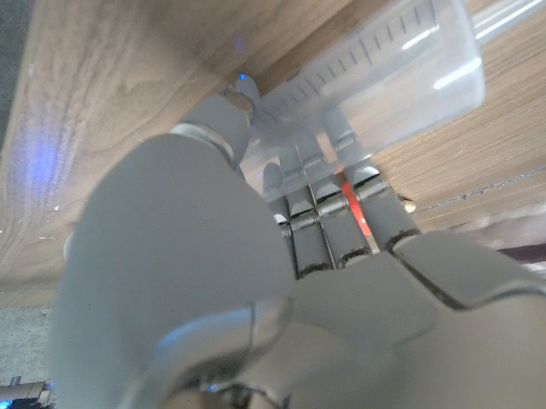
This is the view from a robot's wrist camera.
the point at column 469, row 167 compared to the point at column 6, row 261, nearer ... the point at column 469, row 167
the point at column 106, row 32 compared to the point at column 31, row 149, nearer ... the point at column 106, row 32
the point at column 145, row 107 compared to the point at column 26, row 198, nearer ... the point at column 145, row 107
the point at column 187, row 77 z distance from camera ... 12.7 cm
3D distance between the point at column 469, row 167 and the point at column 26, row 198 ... 41.2 cm
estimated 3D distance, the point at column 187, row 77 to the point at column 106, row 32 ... 3.2 cm
